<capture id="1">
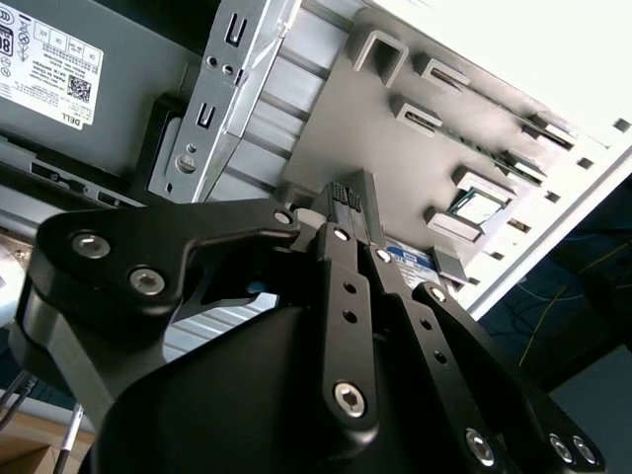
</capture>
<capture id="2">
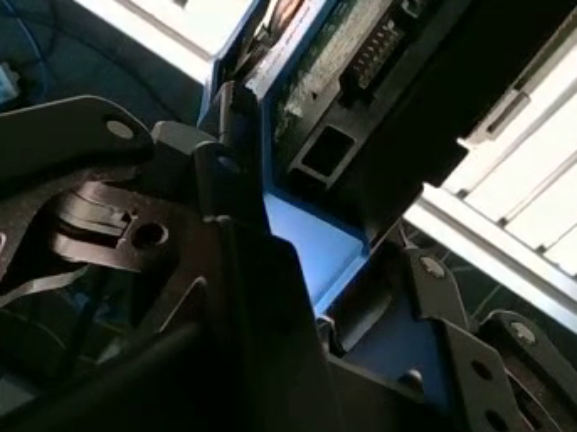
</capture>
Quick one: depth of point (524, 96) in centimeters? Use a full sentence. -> The z-distance from the camera to point (524, 96) is 41.7 cm.
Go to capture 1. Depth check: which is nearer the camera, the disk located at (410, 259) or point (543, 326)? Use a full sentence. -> Checking the disk located at (410, 259) against point (543, 326), the one with less depth is the disk located at (410, 259).
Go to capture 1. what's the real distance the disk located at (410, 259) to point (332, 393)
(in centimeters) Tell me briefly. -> Straight-line distance, the disk located at (410, 259) to point (332, 393): 32.5 cm.
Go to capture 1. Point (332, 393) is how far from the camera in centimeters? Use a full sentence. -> The camera's distance to point (332, 393) comes out to 6.4 cm.
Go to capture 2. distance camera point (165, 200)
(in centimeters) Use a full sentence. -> Point (165, 200) sits 11.2 cm from the camera.
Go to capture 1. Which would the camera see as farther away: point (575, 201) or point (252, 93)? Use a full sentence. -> Depth comparison of point (575, 201) and point (252, 93): the farther is point (575, 201).
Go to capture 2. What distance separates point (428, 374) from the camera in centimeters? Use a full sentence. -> Measured from the camera, point (428, 374) is 10.3 cm away.
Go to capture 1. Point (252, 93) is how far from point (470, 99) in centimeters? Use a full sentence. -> The 3D distance between point (470, 99) and point (252, 93) comes to 18.1 cm.
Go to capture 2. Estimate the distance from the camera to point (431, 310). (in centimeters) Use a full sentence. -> Seen from the camera, point (431, 310) lies at a depth of 11.8 cm.
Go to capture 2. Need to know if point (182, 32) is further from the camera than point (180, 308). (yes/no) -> Yes.
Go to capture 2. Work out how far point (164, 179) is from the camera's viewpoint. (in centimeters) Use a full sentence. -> The camera's distance to point (164, 179) comes out to 11.4 cm.
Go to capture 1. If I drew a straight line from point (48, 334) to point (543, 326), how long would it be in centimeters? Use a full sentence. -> The vector from point (48, 334) to point (543, 326) has a length of 178.9 cm.
